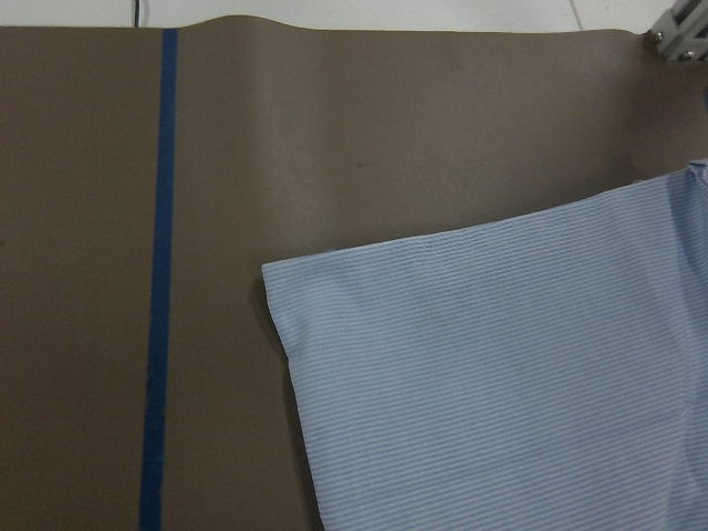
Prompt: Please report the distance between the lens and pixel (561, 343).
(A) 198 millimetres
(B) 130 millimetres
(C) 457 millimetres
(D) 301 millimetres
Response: (D) 301 millimetres

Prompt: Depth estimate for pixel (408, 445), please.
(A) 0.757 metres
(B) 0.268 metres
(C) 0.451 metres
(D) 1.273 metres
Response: (B) 0.268 metres

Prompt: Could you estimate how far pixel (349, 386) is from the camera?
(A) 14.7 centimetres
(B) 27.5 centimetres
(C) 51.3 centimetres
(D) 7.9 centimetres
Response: (B) 27.5 centimetres

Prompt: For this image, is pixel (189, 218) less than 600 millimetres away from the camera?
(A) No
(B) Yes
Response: (B) Yes

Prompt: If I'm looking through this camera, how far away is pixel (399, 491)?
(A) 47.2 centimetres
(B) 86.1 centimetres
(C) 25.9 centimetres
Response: (C) 25.9 centimetres

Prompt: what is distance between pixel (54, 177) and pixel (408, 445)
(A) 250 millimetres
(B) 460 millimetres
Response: (A) 250 millimetres

